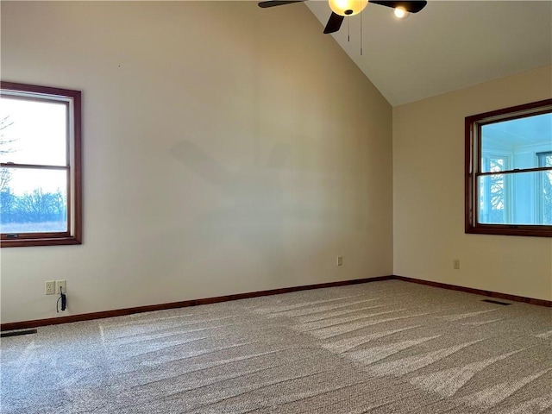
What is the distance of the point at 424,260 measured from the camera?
5188 mm

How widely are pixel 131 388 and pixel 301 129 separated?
350cm

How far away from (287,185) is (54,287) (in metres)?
2.65

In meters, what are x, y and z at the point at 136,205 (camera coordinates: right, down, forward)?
(-1.35, -0.01, 3.63)

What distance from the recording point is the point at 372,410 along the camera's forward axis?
1.87 m

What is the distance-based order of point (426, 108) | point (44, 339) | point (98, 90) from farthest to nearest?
point (426, 108) > point (98, 90) > point (44, 339)

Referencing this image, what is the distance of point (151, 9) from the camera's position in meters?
3.72

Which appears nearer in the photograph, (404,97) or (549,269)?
(549,269)

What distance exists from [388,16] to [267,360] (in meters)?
3.94

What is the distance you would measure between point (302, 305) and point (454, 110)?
319 cm

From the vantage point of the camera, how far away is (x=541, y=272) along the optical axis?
4.01 m

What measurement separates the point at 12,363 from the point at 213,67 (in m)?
3.19

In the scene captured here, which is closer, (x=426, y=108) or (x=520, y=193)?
(x=520, y=193)

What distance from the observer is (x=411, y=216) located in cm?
535

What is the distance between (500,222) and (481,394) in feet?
9.84

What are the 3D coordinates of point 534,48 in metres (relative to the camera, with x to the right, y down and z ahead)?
(2.66, -1.63, 3.86)

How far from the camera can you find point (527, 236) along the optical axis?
13.5ft

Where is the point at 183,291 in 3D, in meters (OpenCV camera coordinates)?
(-0.96, 0.88, 3.89)

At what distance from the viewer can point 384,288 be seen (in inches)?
190

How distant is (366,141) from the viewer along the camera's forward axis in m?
5.37

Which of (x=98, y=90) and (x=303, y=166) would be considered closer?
(x=98, y=90)

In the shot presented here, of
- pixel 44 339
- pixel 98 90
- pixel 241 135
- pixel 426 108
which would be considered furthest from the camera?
pixel 426 108

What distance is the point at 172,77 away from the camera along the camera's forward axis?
382 cm
